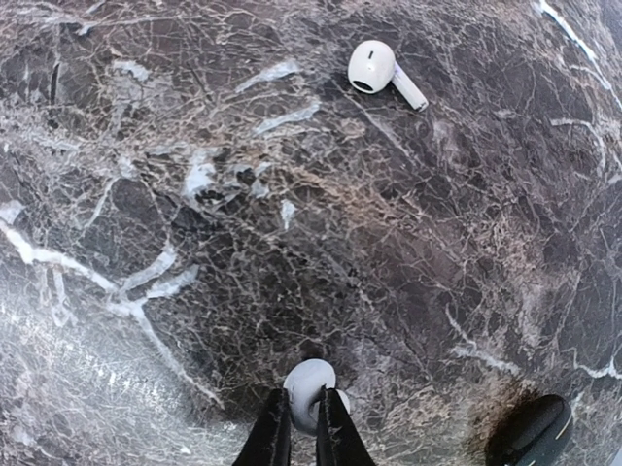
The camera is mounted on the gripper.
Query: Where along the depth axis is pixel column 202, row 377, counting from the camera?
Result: 4.0 inches
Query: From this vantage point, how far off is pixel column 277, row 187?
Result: 4.1 inches
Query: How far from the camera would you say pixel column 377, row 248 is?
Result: 4.3 inches
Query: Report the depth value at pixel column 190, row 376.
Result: 4.0 inches
